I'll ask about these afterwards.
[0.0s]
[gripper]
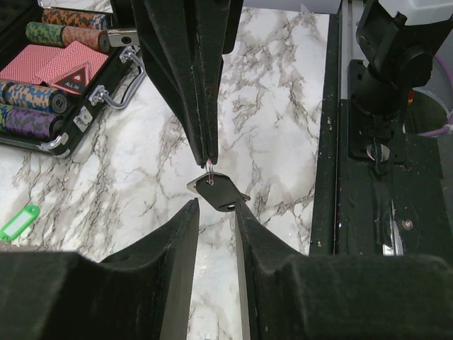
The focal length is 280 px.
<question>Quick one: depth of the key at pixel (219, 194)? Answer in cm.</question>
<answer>Approx. 17.4 centimetres.</answer>
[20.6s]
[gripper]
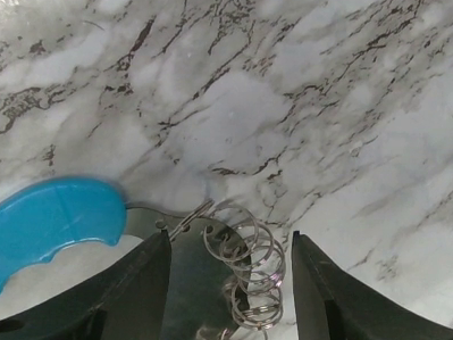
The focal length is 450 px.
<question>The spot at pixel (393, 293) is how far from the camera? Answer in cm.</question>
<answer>Approx. 23.1 centimetres.</answer>
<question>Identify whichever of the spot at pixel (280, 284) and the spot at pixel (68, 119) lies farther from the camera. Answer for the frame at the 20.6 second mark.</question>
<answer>The spot at pixel (280, 284).</answer>
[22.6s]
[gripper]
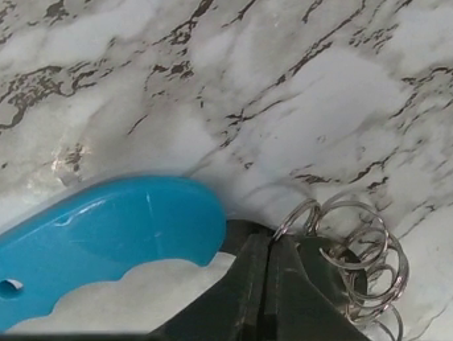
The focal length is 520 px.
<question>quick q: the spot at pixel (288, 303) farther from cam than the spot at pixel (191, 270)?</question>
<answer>No.</answer>
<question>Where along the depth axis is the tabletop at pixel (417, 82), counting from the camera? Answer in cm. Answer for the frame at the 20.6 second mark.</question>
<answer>Approx. 18.2 centimetres.</answer>
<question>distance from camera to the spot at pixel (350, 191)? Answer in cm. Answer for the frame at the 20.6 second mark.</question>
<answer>Approx. 19.6 centimetres.</answer>
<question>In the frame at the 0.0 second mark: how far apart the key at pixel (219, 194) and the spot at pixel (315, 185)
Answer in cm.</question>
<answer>Approx. 20.8 centimetres.</answer>
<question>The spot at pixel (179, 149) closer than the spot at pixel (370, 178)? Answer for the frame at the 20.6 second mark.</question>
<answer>Yes.</answer>
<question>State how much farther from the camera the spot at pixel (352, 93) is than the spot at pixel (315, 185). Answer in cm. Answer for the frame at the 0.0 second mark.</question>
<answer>Approx. 6.6 centimetres.</answer>
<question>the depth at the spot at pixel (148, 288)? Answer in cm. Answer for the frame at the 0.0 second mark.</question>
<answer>Approx. 6.0 centimetres.</answer>
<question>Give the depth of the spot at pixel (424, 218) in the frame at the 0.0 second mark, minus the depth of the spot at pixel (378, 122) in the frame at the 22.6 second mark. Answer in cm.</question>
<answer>17.3 centimetres.</answer>
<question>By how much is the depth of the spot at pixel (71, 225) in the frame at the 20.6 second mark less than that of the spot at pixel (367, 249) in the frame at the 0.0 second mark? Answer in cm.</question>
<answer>13.7 centimetres.</answer>
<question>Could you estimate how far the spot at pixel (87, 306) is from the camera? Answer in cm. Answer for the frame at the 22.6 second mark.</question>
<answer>Approx. 16.1 centimetres.</answer>
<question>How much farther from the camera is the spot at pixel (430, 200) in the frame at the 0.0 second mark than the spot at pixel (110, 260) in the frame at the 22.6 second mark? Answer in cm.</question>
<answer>18.0 centimetres.</answer>
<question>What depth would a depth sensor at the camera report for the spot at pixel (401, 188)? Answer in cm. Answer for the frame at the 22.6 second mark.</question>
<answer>Approx. 15.5 centimetres.</answer>
